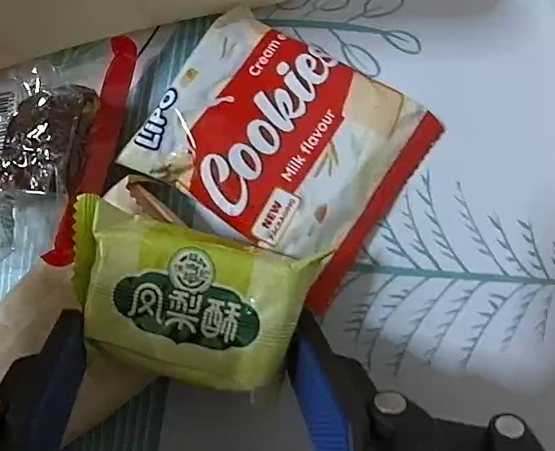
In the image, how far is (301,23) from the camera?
0.454ft

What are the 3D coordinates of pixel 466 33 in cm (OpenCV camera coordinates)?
(7.0, -6.5, 13.2)

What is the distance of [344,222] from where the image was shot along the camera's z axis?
12.5cm

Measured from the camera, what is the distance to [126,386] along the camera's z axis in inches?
4.94

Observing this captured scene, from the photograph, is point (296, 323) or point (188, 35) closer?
point (296, 323)

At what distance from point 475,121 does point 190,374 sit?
115 millimetres

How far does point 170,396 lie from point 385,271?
7.9 centimetres

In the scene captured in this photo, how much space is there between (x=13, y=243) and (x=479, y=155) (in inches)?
6.68

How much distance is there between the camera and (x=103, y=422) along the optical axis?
0.439 feet

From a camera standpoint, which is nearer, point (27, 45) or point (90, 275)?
point (90, 275)

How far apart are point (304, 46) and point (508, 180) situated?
7.8cm

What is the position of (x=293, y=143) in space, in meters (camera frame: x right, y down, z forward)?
(0.005, -0.023, 0.122)

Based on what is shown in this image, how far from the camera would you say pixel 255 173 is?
120 mm

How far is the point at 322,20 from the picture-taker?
138 millimetres

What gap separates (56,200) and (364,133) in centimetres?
9.8

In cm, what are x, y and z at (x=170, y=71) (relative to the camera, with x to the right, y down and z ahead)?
(-3.6, -5.4, 14.1)

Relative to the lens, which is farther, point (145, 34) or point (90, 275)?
point (145, 34)

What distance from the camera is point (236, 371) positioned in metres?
0.10

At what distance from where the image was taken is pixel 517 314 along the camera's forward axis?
0.407 ft

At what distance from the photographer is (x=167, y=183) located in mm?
126

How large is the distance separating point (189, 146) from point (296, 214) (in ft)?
0.12
